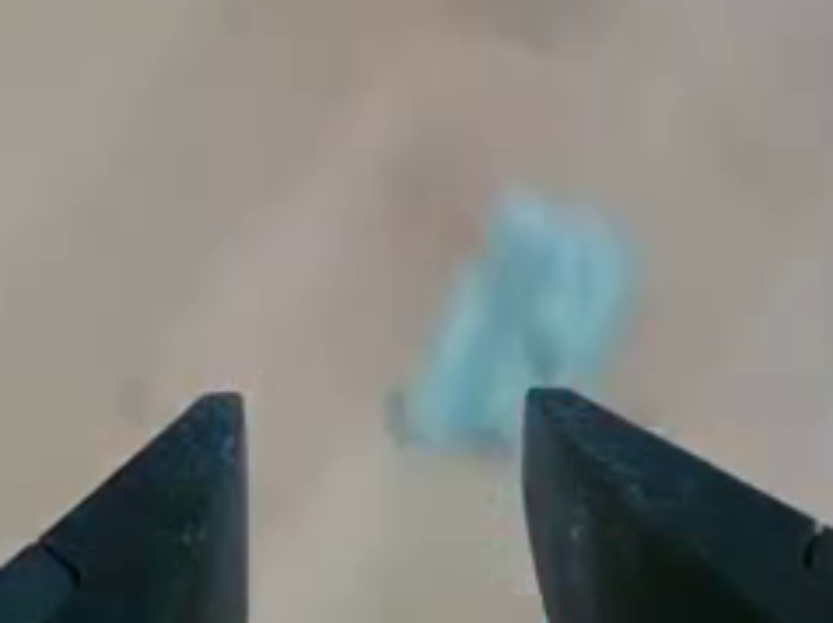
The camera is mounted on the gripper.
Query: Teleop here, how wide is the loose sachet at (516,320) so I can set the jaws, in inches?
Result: 1.3
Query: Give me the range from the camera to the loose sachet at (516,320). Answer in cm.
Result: 23.4
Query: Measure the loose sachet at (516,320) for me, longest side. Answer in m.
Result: 0.057
